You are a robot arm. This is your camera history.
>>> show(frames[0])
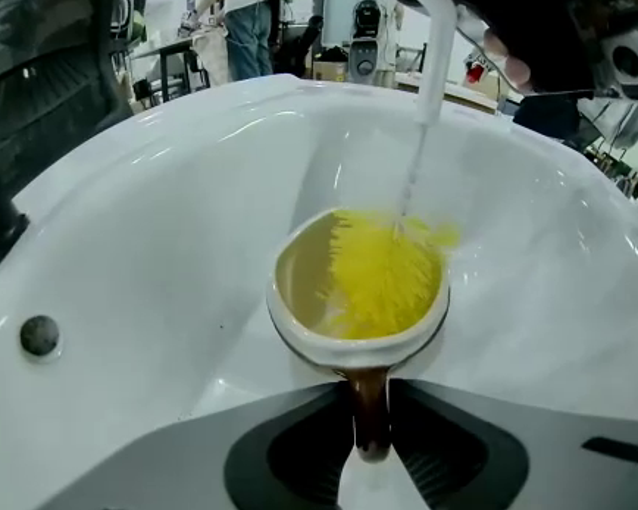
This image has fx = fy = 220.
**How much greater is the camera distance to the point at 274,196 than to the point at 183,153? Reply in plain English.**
Close to 5.8 cm.

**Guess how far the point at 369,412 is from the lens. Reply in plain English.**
7.9 cm or so.

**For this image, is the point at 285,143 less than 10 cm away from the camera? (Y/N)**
N

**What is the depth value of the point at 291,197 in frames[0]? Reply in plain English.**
The point at 291,197 in frames[0] sits about 20.0 cm away.

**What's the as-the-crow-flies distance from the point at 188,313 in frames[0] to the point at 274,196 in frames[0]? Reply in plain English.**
Roughly 11.1 cm in a straight line.

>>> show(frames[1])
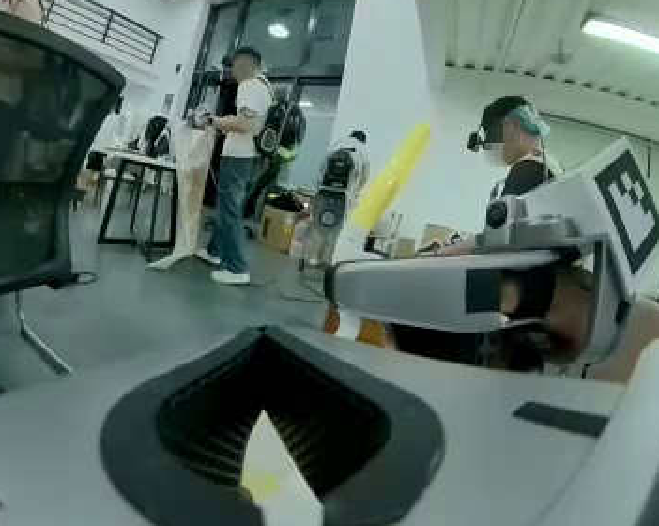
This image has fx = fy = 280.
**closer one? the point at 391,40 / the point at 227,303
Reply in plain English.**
Going with the point at 227,303.

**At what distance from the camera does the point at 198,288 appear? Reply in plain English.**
The point at 198,288 sits about 178.9 cm away.

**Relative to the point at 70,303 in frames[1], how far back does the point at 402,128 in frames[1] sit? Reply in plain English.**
242.7 cm behind.

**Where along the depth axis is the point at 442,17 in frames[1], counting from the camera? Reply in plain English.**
Roughly 187.8 cm.

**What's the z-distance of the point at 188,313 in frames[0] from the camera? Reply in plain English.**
About 14.7 cm.

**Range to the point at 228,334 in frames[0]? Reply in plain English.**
Close to 16.8 cm.

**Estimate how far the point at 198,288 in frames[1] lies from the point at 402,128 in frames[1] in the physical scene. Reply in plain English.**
It comes to 313.8 cm.

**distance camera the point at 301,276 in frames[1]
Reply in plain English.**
About 274.4 cm.

